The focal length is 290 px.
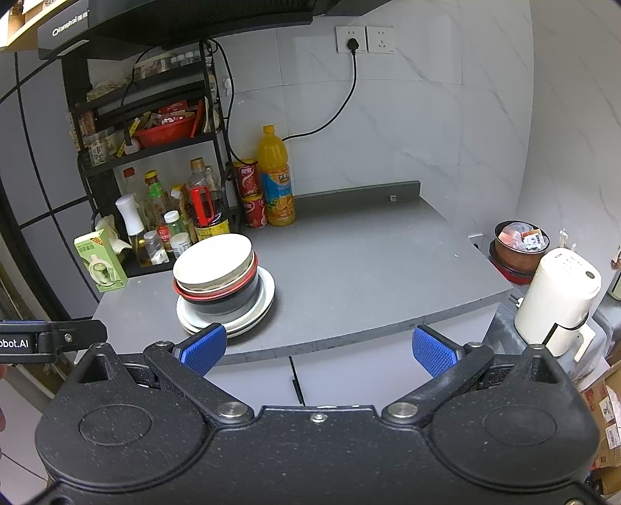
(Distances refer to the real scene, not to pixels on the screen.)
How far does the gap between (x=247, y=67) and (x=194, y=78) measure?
140 millimetres

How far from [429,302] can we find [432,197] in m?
0.543

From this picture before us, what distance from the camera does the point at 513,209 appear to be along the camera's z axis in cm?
103.5

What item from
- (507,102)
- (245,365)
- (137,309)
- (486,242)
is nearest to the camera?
(245,365)

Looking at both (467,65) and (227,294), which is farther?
(467,65)

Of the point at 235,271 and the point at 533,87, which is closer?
the point at 235,271

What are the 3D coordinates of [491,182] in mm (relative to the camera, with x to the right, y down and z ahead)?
(669, -281, 940)

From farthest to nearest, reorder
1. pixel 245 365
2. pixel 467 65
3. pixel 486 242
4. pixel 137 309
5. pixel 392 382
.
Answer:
pixel 486 242
pixel 467 65
pixel 392 382
pixel 137 309
pixel 245 365

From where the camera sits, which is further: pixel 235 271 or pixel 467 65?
pixel 467 65

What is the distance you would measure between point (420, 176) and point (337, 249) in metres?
0.429

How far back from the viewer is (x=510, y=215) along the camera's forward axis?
3.450ft

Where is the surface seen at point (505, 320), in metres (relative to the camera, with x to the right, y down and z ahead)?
(0.575, 0.197, 0.730)

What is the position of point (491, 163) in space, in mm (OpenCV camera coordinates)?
(651, -341, 896)

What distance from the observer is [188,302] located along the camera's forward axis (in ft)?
1.477

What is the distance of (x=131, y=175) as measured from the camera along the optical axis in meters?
0.652

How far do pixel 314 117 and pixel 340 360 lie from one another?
615 millimetres

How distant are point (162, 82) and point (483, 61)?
97.3 cm

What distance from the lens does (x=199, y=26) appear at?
1.471 feet

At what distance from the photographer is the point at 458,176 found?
2.976 ft

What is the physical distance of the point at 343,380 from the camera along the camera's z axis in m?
0.573

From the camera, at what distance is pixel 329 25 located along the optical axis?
584 mm

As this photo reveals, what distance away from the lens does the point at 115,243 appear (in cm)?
66.1

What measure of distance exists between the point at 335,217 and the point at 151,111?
602 millimetres
